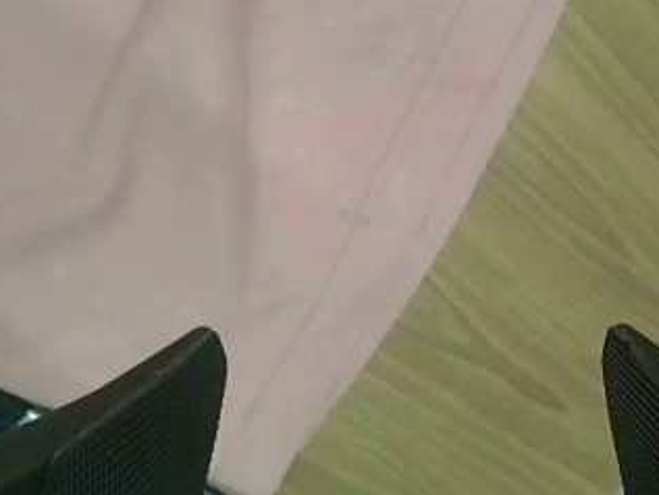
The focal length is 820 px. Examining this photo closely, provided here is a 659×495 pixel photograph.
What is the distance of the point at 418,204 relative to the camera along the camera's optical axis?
0.33 meters

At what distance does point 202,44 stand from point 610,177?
7.10 inches

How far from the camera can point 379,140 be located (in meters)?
0.32

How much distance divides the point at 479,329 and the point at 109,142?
6.77 inches

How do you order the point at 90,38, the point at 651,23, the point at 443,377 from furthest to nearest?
1. the point at 443,377
2. the point at 651,23
3. the point at 90,38

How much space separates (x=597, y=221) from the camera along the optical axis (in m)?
0.35

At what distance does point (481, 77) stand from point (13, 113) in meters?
0.17

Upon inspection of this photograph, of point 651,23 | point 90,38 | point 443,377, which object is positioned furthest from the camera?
point 443,377

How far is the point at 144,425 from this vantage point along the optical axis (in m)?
0.12

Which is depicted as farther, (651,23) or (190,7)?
(651,23)

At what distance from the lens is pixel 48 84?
0.972ft

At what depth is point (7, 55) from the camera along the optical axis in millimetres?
291

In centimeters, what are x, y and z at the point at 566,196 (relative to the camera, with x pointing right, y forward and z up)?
(10.4, 34.8, 2.2)

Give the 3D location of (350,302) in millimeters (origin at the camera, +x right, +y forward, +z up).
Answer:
(9, 342, -23)

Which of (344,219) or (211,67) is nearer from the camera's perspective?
(211,67)

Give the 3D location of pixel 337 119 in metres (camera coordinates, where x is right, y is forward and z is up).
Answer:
(0.004, 0.317, 0.049)

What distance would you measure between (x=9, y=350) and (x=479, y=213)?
0.19 meters

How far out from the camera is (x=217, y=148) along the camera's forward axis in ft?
1.03

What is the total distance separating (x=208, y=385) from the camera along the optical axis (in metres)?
0.14

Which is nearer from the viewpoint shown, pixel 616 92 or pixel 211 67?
pixel 211 67

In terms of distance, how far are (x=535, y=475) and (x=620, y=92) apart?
188 mm

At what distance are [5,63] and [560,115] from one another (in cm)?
21.1

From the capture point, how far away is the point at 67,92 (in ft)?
0.98
